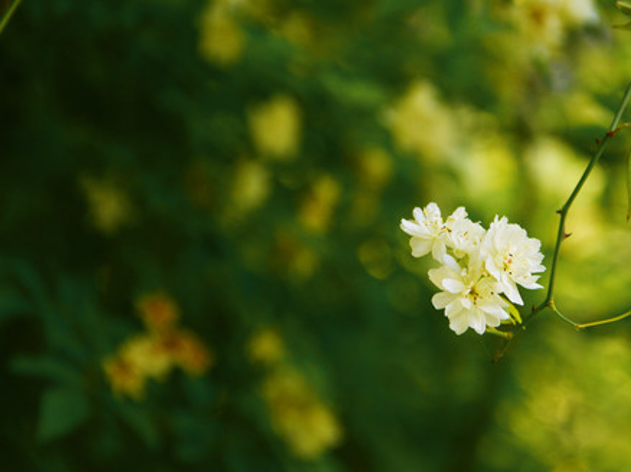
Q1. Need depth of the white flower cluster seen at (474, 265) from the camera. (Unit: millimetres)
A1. 318 mm.

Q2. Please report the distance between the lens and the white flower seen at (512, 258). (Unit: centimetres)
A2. 32.2 cm.

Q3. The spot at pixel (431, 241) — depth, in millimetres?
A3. 326 mm.

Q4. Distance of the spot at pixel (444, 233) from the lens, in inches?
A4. 12.8 in.

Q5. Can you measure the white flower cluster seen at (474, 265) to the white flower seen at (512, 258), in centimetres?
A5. 1.2 cm.

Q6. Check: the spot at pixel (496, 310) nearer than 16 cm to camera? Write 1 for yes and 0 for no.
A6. 0

